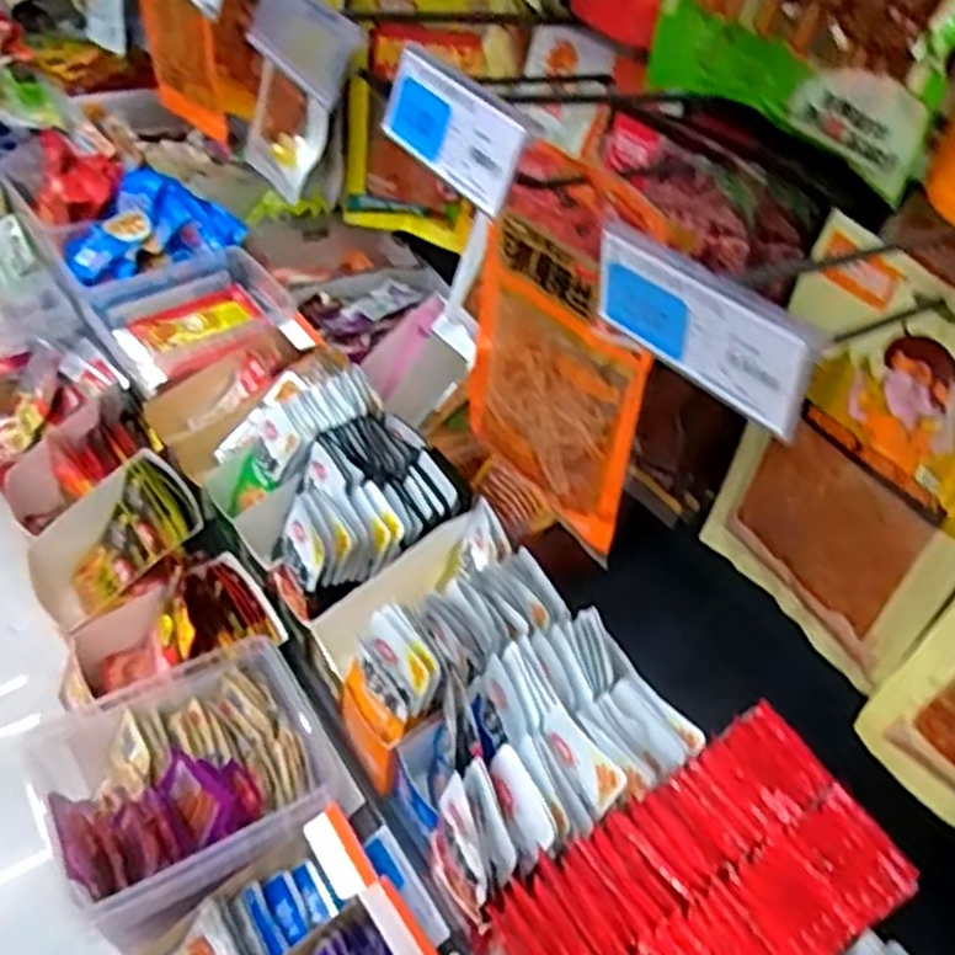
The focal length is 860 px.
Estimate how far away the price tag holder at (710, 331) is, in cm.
31.0
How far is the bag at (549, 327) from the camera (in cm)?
51.1
